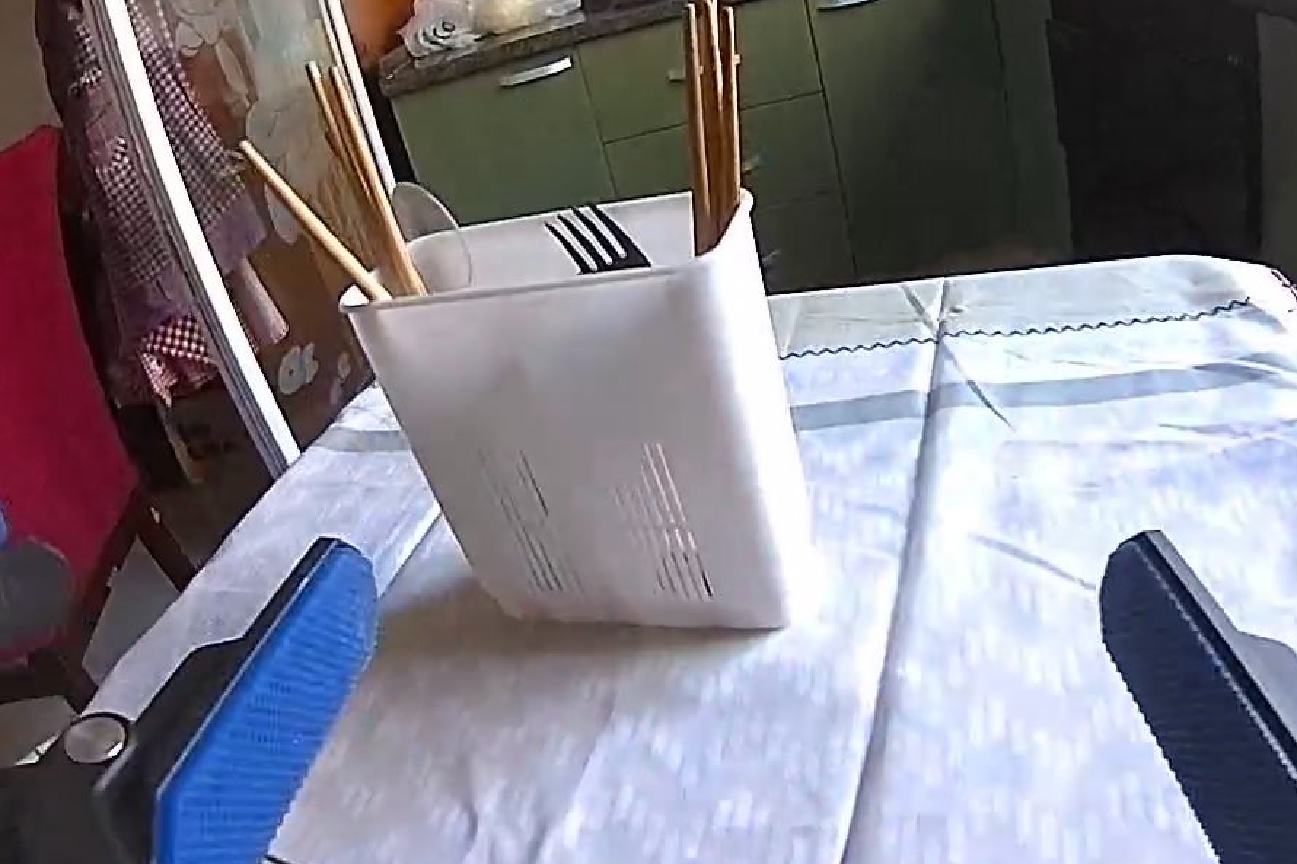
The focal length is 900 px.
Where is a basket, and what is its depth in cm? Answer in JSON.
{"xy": [601, 437], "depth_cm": 30.0}
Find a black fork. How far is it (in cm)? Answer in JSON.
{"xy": [585, 233], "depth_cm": 33.1}
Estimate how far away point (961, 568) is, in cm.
33.9
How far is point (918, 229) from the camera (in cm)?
201.8
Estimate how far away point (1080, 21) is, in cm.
142.0
